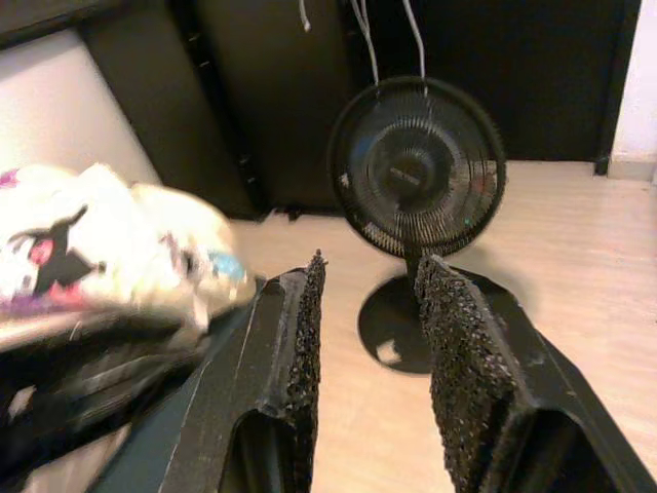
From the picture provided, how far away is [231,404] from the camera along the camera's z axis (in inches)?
2.48

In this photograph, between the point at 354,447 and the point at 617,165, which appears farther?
the point at 617,165

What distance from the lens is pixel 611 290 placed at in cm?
97.5

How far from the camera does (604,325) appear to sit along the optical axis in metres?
0.917

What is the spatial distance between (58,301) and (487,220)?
29.51 inches

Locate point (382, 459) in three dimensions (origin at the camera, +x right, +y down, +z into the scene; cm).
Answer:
(10.7, 42.3, 82.0)

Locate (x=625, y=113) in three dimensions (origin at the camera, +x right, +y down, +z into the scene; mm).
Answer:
(833, -365, 1168)

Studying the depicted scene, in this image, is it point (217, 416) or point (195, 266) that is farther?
point (195, 266)

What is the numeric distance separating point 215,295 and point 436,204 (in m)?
0.438

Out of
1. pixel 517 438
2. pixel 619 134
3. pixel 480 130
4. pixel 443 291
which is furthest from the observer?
pixel 619 134

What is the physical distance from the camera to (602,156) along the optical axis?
1.265 metres

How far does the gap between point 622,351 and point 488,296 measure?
100.0 cm

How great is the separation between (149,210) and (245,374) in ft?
2.533

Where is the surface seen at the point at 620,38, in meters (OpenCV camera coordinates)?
(0.743, -0.522, 1.062)

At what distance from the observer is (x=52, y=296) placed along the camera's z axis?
2.301 ft

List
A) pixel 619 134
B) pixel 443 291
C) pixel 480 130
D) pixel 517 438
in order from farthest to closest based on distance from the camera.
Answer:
pixel 619 134, pixel 480 130, pixel 443 291, pixel 517 438

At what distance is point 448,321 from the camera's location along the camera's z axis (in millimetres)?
84

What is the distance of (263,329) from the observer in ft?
0.244

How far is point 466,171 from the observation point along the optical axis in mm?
714

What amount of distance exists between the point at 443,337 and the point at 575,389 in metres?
0.029

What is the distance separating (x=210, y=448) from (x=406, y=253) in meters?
0.814

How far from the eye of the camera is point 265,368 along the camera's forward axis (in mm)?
66

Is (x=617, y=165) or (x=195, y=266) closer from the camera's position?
(x=195, y=266)
